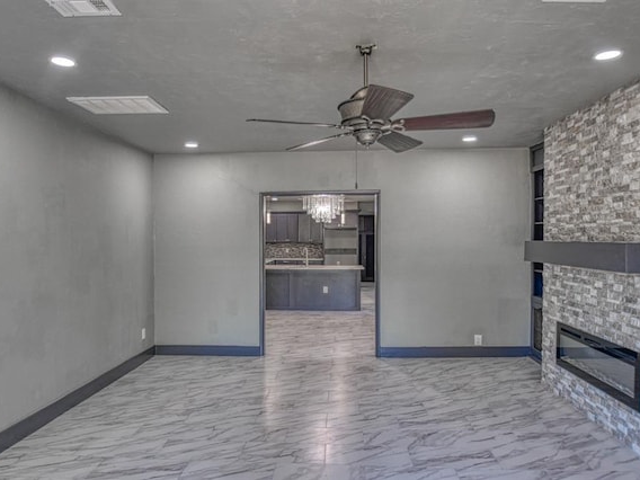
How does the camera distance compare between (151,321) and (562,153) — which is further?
(151,321)

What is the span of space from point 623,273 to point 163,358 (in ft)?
16.0

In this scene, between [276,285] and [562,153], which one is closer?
[562,153]

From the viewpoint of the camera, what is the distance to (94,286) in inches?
168

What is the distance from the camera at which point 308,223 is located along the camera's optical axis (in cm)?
1235

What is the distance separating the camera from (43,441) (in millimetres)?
3241

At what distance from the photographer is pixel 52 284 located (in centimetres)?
362

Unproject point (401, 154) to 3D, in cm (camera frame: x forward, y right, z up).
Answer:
(553, 102, 106)

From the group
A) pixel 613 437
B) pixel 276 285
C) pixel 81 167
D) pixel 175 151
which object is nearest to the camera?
pixel 613 437

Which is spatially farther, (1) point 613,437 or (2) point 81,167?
(2) point 81,167

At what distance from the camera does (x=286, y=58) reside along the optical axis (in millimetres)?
2668

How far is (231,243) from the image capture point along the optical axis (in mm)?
5640

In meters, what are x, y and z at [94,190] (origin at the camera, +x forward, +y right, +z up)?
(4.29, -2.23, 0.48)

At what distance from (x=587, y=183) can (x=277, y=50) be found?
2.79 metres

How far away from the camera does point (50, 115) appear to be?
3.62 meters

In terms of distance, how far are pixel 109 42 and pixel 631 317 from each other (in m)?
3.81

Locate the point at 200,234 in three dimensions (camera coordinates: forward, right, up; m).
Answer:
(5.66, -1.55, 0.07)

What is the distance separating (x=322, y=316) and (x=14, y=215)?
19.6 ft

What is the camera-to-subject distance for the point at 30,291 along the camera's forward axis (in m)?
3.36

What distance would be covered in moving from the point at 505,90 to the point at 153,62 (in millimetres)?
2479

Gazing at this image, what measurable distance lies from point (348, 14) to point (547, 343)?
12.3ft

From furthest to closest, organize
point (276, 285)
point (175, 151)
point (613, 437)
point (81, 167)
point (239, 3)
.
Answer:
point (276, 285) > point (175, 151) > point (81, 167) > point (613, 437) > point (239, 3)

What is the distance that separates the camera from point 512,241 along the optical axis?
550 centimetres
